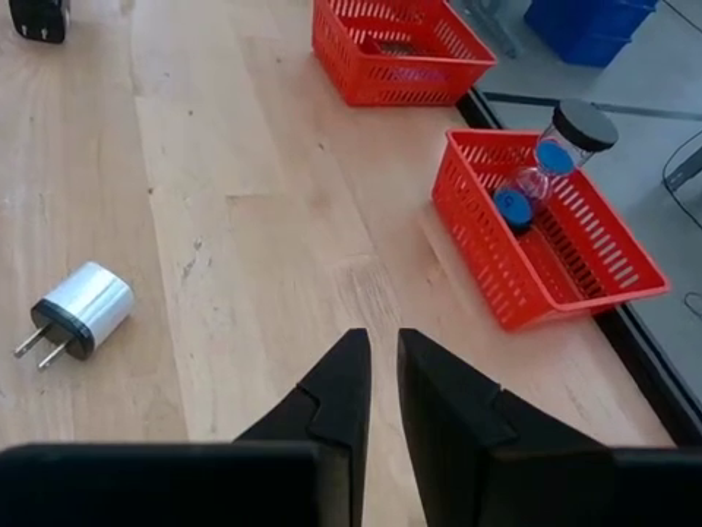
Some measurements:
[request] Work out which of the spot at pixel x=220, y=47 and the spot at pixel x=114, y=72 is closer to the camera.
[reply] the spot at pixel x=114, y=72
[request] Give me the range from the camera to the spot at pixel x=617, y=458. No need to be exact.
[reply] approx. 4 centimeters
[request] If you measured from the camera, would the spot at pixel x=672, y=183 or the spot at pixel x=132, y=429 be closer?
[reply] the spot at pixel x=132, y=429
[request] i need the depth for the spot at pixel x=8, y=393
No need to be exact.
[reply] approx. 20 centimeters
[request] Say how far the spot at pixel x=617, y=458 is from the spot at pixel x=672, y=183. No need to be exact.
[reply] approx. 267 centimeters
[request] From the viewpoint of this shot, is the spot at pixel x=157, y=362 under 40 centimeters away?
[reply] yes
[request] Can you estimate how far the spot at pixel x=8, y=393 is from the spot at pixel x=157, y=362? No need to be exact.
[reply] approx. 6 centimeters
